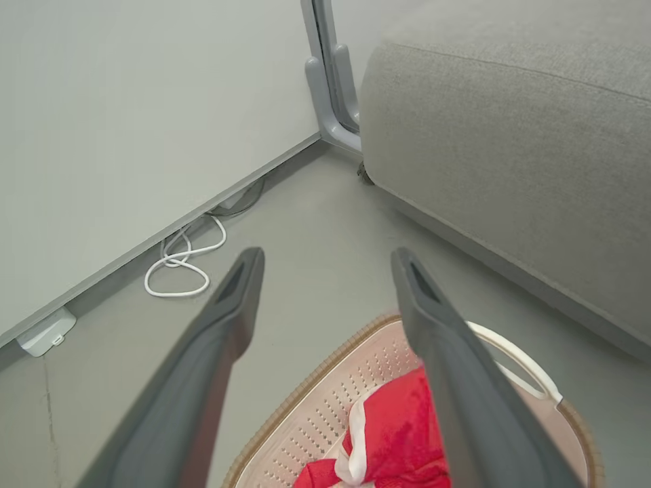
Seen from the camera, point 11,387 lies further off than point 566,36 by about 31.2 centimeters.
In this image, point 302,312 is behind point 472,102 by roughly 23.8 centimeters.
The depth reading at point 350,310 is 55.6 centimeters.
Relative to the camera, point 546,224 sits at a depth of 33.2 centimeters.
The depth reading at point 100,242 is 60.5 centimeters.
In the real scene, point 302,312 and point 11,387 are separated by 54.7 centimeters, point to point.
